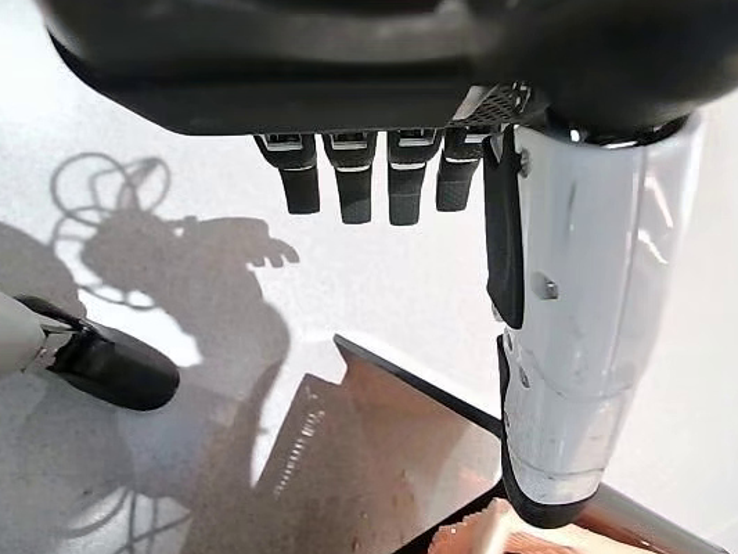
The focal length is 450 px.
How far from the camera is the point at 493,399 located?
588 millimetres

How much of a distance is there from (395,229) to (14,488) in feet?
1.413

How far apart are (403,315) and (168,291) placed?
0.262 meters

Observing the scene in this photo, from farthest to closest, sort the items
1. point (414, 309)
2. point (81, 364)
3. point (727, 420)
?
point (727, 420) → point (414, 309) → point (81, 364)

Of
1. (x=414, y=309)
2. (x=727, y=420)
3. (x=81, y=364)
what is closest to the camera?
(x=81, y=364)

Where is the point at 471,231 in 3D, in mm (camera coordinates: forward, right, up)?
(607, 141, 62)

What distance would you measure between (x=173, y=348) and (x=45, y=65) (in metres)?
0.288

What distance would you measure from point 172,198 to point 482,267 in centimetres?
39.2

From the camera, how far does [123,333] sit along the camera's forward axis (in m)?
0.413

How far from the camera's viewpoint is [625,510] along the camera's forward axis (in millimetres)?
275

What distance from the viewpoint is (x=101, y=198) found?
1.369ft

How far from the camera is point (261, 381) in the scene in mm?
464

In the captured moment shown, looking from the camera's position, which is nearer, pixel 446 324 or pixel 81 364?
pixel 81 364

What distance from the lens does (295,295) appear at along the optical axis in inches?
19.25

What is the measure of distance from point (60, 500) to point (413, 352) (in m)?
0.360

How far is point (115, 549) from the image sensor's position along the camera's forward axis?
397 mm

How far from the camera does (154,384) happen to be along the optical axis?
1.310ft

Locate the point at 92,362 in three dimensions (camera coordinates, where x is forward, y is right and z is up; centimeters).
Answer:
(36.3, -21.9, -6.7)

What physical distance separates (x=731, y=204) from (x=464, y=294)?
754mm

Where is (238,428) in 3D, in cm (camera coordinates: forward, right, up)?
(45.0, -12.7, -14.8)

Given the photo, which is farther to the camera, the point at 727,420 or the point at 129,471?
the point at 727,420

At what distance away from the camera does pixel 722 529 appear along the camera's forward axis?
771 millimetres
